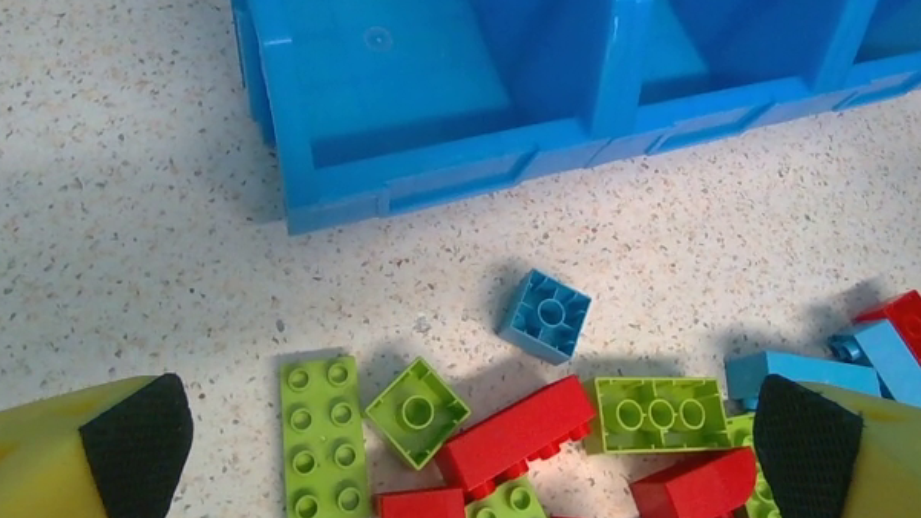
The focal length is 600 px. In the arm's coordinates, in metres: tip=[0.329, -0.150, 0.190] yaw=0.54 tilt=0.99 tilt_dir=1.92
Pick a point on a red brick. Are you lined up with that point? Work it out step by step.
Red brick: pixel (518, 432)
Spot straight below the gripper: (358, 470)
Gap right in the picture ≈ 0.061 m
Gap up in the picture ≈ 0.014 m
Picture right, in the arm's axes = (cos(yaw), sin(yaw)) = (cos(0.54), sin(0.54)) = (0.858, 0.514)
Picture up, in the arm's axes = (-sin(yaw), cos(yaw)) = (-0.514, 0.858)
Move = gap right × picture right + gap up × picture up = 0.061 × (0.858, 0.514) + 0.014 × (-0.514, 0.858) = (0.045, 0.043) m
Target = tip + move = (0.329, -0.150) + (0.045, 0.043) = (0.374, -0.107) m
Length of the move = √(0.045² + 0.043²) = 0.062 m
Lined up (within 0.02 m)? 0.062 ≥ 0.02, so no
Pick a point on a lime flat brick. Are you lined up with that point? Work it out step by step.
Lime flat brick: pixel (319, 437)
Spot straight below the gripper: (358, 470)
Gap right in the picture ≈ -0.017 m
Gap up in the picture ≈ 0.011 m
Picture right, in the arm's axes = (cos(yaw), sin(yaw)) = (cos(0.54), sin(0.54)) = (0.858, 0.514)
Picture up, in the arm's axes = (-sin(yaw), cos(yaw)) = (-0.514, 0.858)
Move = gap right × picture right + gap up × picture up = -0.017 × (0.858, 0.514) + 0.011 × (-0.514, 0.858) = (-0.020, 0.001) m
Target = tip + move = (0.329, -0.150) + (-0.020, 0.001) = (0.309, -0.149) m
Length of the move = √((-0.020)² + 0.001²) = 0.02002 m
Lined up (within 0.02 m)? 0.02002 ≥ 0.02, so no
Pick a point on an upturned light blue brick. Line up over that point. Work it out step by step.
Upturned light blue brick: pixel (546, 314)
Spot straight below the gripper: (358, 470)
Gap right in the picture ≈ 0.082 m
Gap up in the picture ≈ 0.069 m
Picture right, in the arm's axes = (cos(yaw), sin(yaw)) = (cos(0.54), sin(0.54)) = (0.858, 0.514)
Picture up, in the arm's axes = (-sin(yaw), cos(yaw)) = (-0.514, 0.858)
Move = gap right × picture right + gap up × picture up = 0.082 × (0.858, 0.514) + 0.069 × (-0.514, 0.858) = (0.035, 0.101) m
Target = tip + move = (0.329, -0.150) + (0.035, 0.101) = (0.364, -0.049) m
Length of the move = √(0.035² + 0.101²) = 0.107 m
Lined up already (within 0.02 m)? 0.107 ≥ 0.02, so no
